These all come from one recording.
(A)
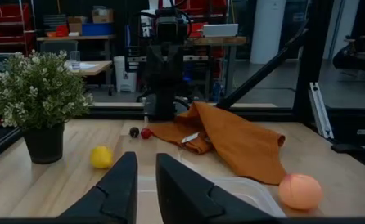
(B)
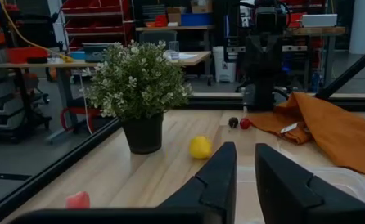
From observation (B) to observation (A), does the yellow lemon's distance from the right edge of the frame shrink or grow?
Grow.

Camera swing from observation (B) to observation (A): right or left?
Right.

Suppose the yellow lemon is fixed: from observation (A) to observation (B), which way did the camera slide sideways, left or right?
Left.

